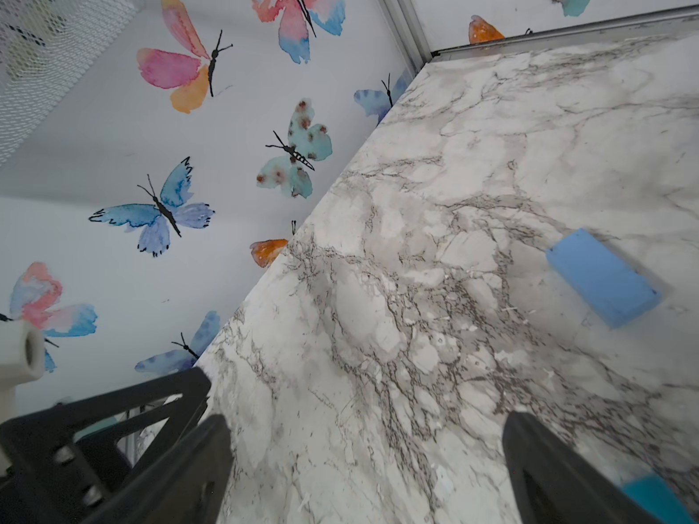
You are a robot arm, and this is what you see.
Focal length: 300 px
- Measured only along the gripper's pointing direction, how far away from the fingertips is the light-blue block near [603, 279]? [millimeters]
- about 103mm
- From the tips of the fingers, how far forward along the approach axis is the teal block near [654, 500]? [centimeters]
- about 1.6cm
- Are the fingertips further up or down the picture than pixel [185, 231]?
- down
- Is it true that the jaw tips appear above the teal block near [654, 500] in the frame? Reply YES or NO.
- YES
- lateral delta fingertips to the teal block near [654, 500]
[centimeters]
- right by 13.6cm
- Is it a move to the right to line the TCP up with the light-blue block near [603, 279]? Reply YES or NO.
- YES
